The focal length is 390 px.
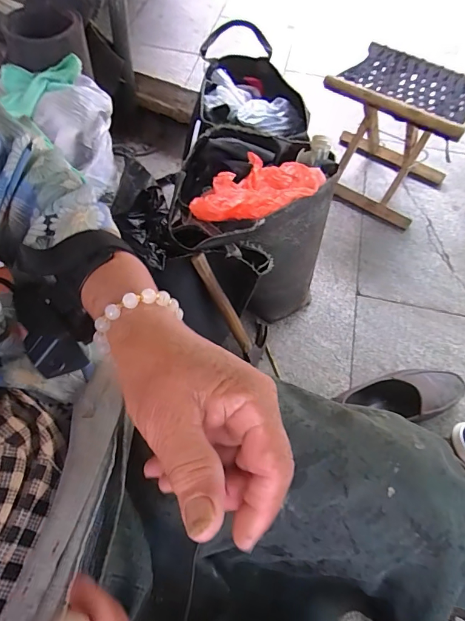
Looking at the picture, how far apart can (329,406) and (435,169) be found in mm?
1060

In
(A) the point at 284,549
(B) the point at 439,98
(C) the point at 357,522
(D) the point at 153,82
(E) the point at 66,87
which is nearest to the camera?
(C) the point at 357,522

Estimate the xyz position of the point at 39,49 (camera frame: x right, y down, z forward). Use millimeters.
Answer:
(-349, -464, 733)

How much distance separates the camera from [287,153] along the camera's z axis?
86.4 cm

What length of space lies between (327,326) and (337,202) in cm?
39.3

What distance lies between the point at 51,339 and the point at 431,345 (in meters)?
0.82

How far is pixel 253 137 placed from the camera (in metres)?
0.84

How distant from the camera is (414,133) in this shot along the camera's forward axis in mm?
970

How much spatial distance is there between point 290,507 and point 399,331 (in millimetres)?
692

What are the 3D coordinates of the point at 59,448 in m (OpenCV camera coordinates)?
(-0.113, 0.090, 0.245)

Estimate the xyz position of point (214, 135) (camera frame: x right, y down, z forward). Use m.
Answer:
(-0.037, -0.344, 0.814)

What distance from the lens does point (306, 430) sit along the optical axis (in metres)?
0.28

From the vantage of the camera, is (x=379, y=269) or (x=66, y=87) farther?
(x=379, y=269)

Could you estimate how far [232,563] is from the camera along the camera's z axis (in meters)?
0.32

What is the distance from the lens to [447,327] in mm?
877

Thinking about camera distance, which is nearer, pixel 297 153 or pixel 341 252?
pixel 297 153

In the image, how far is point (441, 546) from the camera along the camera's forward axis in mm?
252

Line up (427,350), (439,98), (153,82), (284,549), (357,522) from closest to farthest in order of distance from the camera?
(357,522) < (284,549) < (427,350) < (439,98) < (153,82)

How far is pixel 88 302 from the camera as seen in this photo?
22.5 centimetres

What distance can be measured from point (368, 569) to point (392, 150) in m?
1.21

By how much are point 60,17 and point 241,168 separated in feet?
1.50

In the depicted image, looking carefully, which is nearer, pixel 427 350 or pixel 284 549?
pixel 284 549

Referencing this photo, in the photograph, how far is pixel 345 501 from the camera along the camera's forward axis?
0.842 feet
